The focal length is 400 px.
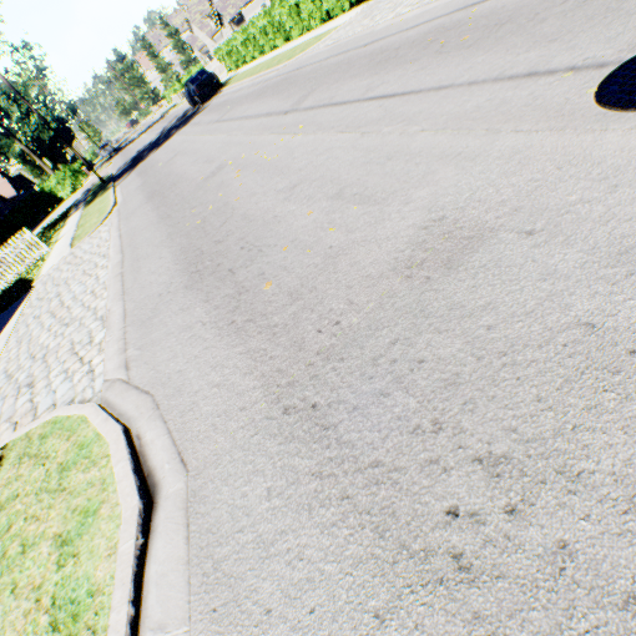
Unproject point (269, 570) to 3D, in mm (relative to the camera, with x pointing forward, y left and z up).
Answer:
(2070, 252, -1319)

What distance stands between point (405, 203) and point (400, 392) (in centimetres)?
215

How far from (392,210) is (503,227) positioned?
1250mm

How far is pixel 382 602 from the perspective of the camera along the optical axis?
1.70 metres

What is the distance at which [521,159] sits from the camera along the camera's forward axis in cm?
335

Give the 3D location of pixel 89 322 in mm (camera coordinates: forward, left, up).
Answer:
(6859, 3954, -76)

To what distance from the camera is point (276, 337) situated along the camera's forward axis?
3541 mm

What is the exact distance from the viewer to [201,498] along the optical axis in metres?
2.70

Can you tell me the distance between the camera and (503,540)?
5.33 feet

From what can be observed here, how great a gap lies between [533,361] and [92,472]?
11.7 feet

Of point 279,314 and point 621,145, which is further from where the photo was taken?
point 279,314

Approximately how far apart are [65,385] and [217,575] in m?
4.35

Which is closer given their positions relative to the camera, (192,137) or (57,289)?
(57,289)

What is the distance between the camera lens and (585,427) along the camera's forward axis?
174 cm

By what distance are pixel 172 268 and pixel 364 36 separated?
905cm

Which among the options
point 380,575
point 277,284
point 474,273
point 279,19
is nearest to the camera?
point 380,575

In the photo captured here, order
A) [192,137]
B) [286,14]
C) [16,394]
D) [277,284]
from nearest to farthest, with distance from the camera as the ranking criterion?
1. [277,284]
2. [16,394]
3. [192,137]
4. [286,14]

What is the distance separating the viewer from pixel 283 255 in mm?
4532

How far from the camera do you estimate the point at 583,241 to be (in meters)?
2.44

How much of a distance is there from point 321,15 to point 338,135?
1624 centimetres

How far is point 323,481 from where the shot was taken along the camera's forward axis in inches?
88.9

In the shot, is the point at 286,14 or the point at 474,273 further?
the point at 286,14

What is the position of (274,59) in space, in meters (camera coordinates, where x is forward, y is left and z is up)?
(19.86, 2.14, 12.80)
